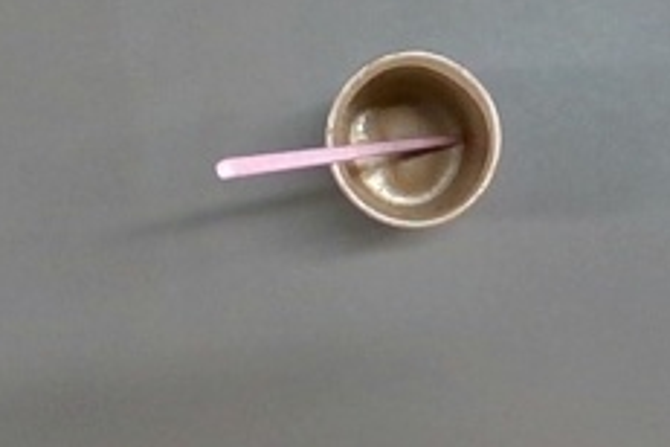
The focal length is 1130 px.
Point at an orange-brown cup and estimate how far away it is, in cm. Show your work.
Pixel: (404, 94)
Endpoints: (413, 53), (413, 227)
Size in pixels = 227 - 53 = 174 px
Actual size: about 9.4 cm
Distance = focal length * actual size / size in pixels = 1130 * 9.4 / 174 = 61.0 cm
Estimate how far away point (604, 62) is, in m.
0.629
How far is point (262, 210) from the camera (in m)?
0.645
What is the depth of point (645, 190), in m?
0.638
